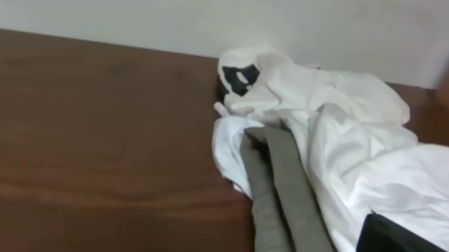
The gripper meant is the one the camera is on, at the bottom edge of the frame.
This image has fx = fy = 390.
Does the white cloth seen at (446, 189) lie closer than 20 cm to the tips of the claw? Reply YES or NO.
NO

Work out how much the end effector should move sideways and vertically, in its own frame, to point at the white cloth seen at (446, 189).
23.0 cm right, 12.7 cm down

